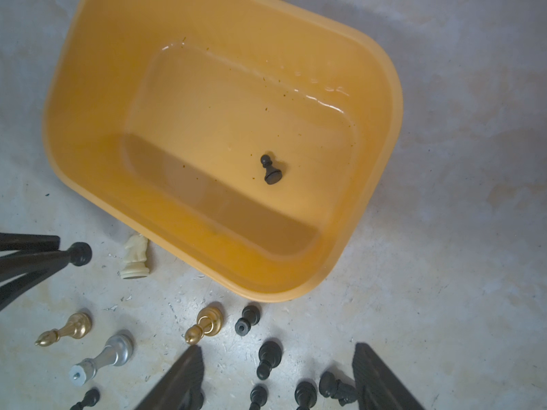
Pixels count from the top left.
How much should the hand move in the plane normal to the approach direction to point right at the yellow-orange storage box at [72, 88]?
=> left 166 mm; up 90 mm
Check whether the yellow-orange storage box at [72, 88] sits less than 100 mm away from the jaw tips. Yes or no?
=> no
